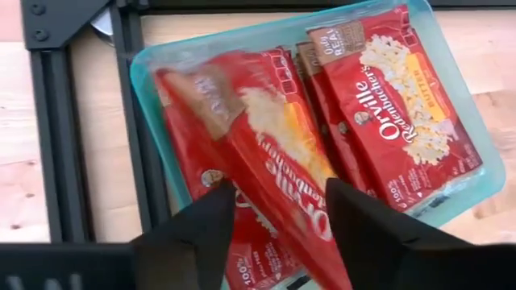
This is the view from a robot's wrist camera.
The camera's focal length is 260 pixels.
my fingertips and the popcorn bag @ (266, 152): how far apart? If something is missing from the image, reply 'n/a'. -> approx 5.4 cm
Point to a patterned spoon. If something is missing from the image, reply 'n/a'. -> n/a
